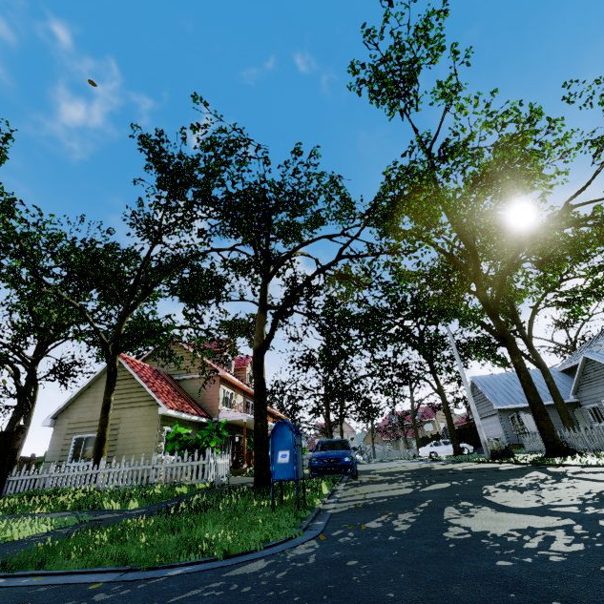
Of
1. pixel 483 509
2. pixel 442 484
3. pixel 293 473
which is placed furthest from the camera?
pixel 442 484

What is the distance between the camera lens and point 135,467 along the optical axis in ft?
35.1

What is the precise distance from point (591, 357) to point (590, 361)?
760mm

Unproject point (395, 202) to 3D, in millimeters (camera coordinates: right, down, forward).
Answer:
(2455, -2607, 8033)

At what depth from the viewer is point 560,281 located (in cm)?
1733

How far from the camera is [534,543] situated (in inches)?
92.9

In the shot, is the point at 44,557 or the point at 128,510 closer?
the point at 44,557

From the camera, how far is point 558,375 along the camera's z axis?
92.4 feet

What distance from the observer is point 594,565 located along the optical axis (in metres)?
1.87

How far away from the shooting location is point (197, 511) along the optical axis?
461 centimetres

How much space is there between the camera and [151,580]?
2.23 m

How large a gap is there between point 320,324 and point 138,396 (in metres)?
11.7

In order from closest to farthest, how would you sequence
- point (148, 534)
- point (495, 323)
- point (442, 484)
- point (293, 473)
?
point (148, 534) < point (293, 473) < point (442, 484) < point (495, 323)

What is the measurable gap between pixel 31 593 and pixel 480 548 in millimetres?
3311

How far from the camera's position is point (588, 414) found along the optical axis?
22727 mm

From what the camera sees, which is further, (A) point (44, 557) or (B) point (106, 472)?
(B) point (106, 472)

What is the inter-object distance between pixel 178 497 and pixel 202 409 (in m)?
12.4

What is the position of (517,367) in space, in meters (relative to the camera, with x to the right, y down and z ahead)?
(9.56, 2.93, 13.57)

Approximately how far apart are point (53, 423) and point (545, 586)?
20930mm

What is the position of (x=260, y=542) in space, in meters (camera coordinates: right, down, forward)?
(-0.39, 2.20, 2.80)

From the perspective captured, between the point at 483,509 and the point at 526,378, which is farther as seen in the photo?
the point at 526,378

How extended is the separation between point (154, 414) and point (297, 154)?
14099mm

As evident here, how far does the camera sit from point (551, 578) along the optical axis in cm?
173
